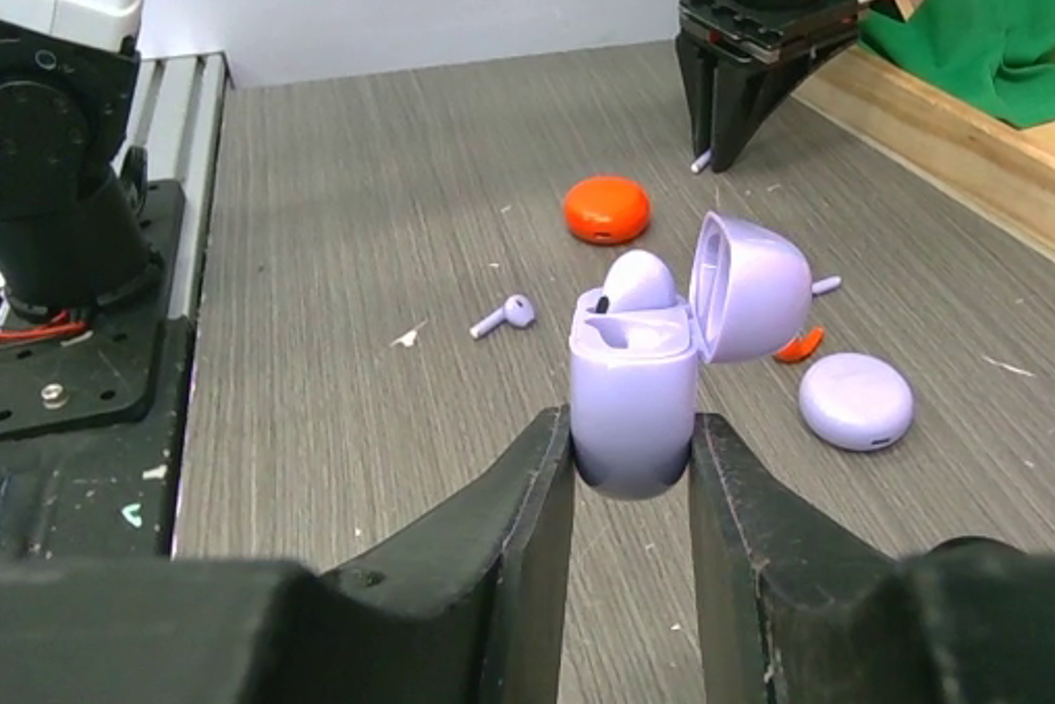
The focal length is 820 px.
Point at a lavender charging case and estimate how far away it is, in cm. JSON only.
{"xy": [638, 358], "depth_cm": 12.0}
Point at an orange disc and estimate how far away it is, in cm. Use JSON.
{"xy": [605, 208], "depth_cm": 45.2}
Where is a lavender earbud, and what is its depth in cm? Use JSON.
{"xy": [518, 312], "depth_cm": 40.2}
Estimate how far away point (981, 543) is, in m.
0.30
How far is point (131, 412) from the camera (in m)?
0.35
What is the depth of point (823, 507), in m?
0.33
